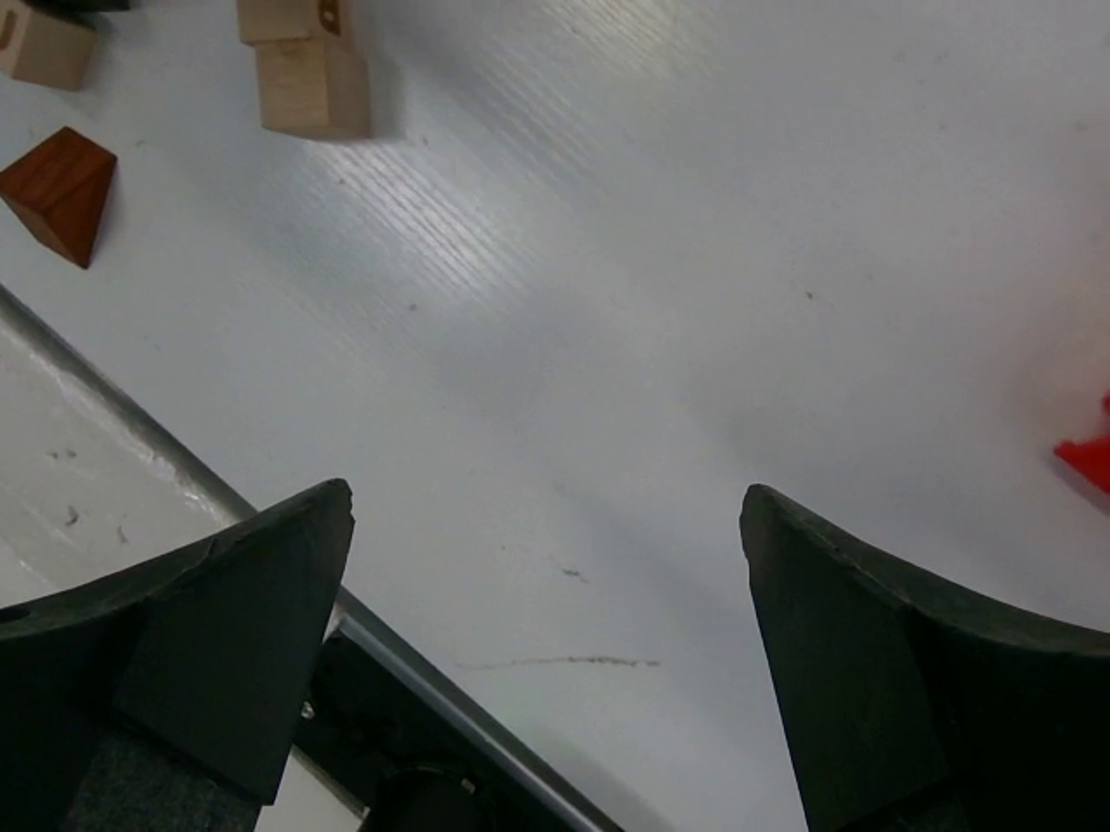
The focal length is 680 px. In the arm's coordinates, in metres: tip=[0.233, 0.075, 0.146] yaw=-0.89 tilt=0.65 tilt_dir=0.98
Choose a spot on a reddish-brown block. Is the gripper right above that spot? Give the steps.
Reddish-brown block: at (56, 189)
Where the gripper would land: (634, 374)
Gap right in the picture ≈ -0.250 m
Gap up in the picture ≈ 0.075 m
Picture right, in the arm's axes = (cos(yaw), sin(yaw)) = (cos(-0.89), sin(-0.89)) = (0.629, -0.777)
Picture up, in the arm's axes = (-sin(yaw), cos(yaw)) = (0.777, 0.629)
Move = gap right × picture right + gap up × picture up = -0.250 × (0.629, -0.777) + 0.075 × (0.777, 0.629) = (-0.099, 0.241) m
Target = tip + move = (0.233, 0.075) + (-0.099, 0.241) = (0.134, 0.316) m
Distance to move = √((-0.099)² + 0.241²) = 0.261 m
Lined up (within 0.02 m)? 0.261 ≥ 0.02, so no
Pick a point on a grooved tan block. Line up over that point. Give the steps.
Grooved tan block: at (314, 85)
Where the gripper would land: (634, 374)
Gap right in the picture ≈ -0.115 m
Gap up in the picture ≈ 0.110 m
Picture right, in the arm's axes = (cos(yaw), sin(yaw)) = (cos(-0.89), sin(-0.89)) = (0.629, -0.777)
Picture up, in the arm's axes = (-sin(yaw), cos(yaw)) = (0.777, 0.629)
Move = gap right × picture right + gap up × picture up = -0.115 × (0.629, -0.777) + 0.110 × (0.777, 0.629) = (0.013, 0.159) m
Target = tip + move = (0.233, 0.075) + (0.013, 0.159) = (0.246, 0.234) m
Distance to move = √(0.013² + 0.159²) = 0.160 m
Lined up to begin with (within 0.02 m)? 0.160 ≥ 0.02, so no
